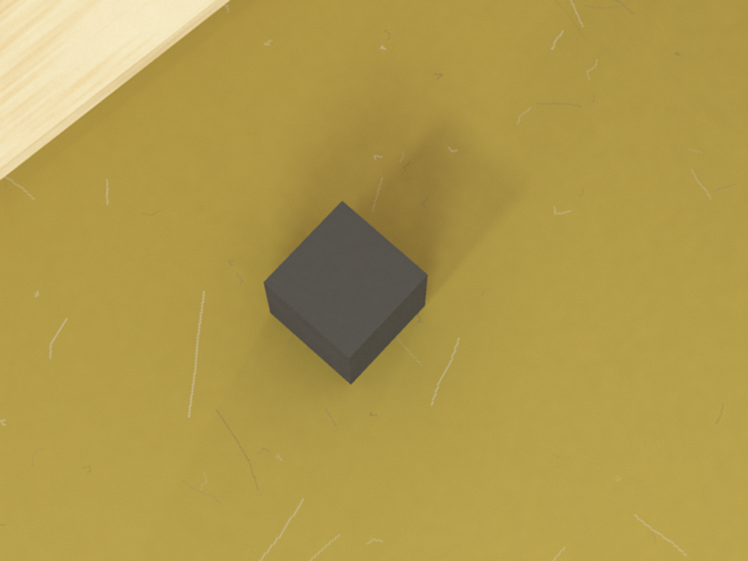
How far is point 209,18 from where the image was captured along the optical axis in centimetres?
48.0

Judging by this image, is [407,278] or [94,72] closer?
[407,278]

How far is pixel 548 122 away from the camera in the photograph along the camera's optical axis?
472 mm

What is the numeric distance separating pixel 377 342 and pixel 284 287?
2.7 centimetres

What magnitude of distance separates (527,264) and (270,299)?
0.215ft

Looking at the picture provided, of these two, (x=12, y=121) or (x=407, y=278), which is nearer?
(x=407, y=278)

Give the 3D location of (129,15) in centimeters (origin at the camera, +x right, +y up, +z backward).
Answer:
(-6.2, 6.7, -47.4)

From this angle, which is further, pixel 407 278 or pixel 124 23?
pixel 124 23

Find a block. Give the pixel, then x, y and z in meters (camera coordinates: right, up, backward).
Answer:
[346,292], at (-0.006, -0.003, -0.431)

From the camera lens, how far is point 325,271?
433mm

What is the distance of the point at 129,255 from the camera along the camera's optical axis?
0.462m

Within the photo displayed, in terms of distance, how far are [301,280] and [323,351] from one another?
0.021m

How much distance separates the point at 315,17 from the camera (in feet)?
1.575

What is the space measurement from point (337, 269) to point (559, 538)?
8.3 centimetres

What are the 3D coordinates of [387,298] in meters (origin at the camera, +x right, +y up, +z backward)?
(0.003, -0.004, -0.431)

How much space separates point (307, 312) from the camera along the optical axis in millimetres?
430

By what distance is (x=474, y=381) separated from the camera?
453mm

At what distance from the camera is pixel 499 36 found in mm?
478
